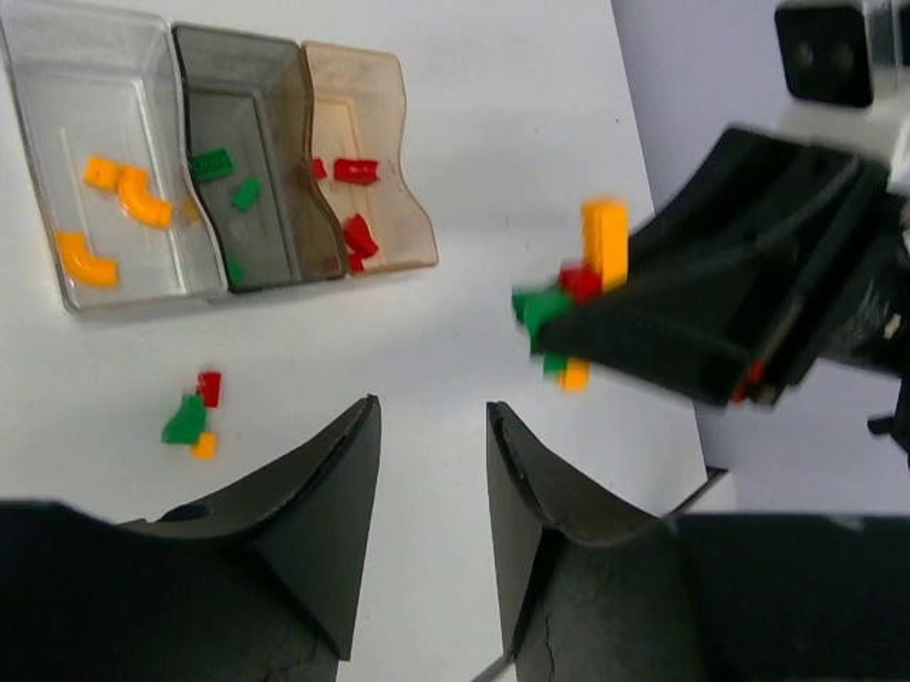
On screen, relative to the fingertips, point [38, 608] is lower.
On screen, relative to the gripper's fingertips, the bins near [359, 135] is higher.
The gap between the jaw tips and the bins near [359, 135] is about 14.7 in.
